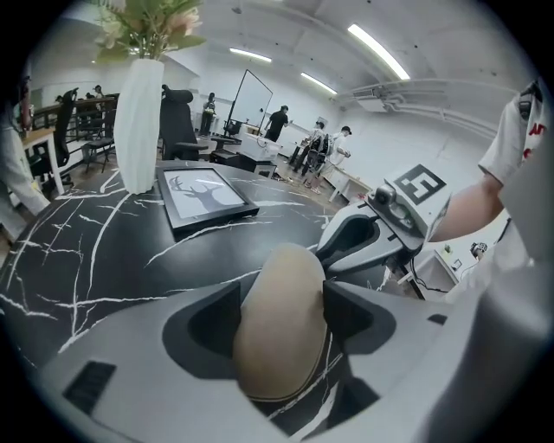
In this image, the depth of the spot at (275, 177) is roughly 271.5 centimeters.
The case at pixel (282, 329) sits 6.6 centimeters from the camera.
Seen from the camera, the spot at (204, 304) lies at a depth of 5.0 centimeters.
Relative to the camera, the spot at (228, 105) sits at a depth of 344.0 centimeters.
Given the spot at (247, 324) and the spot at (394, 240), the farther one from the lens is the spot at (394, 240).
